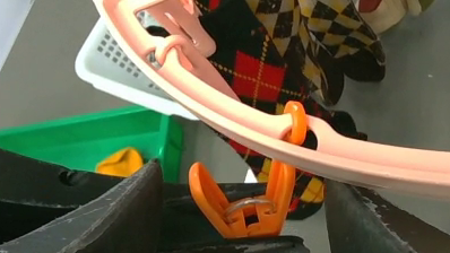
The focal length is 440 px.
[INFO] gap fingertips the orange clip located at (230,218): 20 millimeters
